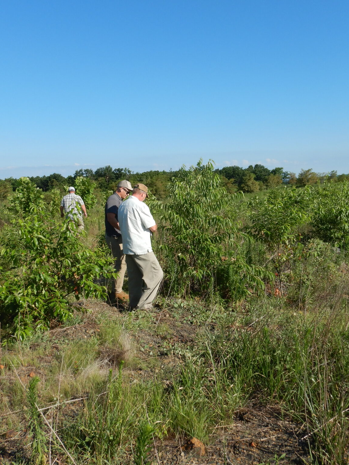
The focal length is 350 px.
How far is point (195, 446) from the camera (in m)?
2.488
